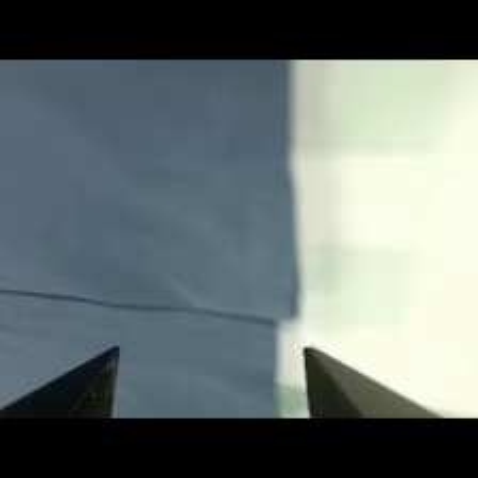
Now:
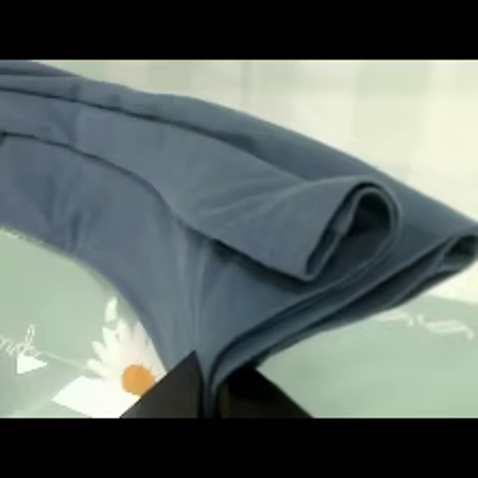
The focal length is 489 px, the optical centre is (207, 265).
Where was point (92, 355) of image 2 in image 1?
out of view
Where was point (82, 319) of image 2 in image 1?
out of view
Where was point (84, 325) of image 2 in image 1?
out of view
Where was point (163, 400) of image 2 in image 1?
on the gripper
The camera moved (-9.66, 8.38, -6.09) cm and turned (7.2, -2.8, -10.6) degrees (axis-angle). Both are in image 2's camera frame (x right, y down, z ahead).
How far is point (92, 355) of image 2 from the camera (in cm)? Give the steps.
In image 1: out of view, so can't triangulate
Depth: about 46.6 cm
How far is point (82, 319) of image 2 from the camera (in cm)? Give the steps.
In image 1: out of view, so can't triangulate
Depth: about 46.4 cm
